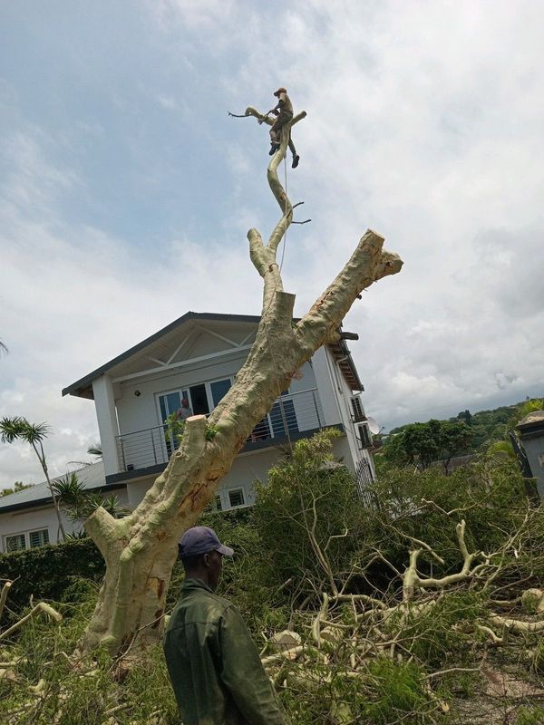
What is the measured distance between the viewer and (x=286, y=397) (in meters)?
14.8

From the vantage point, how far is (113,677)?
427cm

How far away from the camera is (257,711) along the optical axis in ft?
7.70

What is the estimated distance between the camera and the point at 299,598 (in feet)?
22.9

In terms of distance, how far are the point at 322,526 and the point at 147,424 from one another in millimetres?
10311

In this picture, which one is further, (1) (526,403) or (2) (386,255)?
(1) (526,403)

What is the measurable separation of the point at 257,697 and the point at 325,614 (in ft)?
9.02

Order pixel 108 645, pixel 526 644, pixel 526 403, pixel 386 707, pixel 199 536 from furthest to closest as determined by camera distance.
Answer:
1. pixel 526 403
2. pixel 108 645
3. pixel 526 644
4. pixel 386 707
5. pixel 199 536

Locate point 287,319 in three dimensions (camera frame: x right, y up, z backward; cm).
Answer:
(19, 53, -674)

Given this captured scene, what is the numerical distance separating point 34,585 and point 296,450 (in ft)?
19.0

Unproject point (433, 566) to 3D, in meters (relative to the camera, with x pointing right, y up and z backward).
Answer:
(2.06, -2.60, -6.98)

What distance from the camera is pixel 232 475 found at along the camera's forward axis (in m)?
14.9

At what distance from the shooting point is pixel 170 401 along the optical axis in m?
16.6

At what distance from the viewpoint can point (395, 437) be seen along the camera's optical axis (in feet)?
137

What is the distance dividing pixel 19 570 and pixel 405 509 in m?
7.49

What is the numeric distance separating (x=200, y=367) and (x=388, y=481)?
946 centimetres

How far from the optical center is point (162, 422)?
53.5ft

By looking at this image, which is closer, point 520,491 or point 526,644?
point 526,644

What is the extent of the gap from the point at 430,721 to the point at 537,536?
149 inches

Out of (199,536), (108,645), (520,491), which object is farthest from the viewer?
(520,491)

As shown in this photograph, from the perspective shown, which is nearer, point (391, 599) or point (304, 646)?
point (304, 646)

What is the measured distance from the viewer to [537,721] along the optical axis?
10.6 feet

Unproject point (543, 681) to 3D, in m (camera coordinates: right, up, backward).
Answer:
(1.98, -2.33, -4.01)
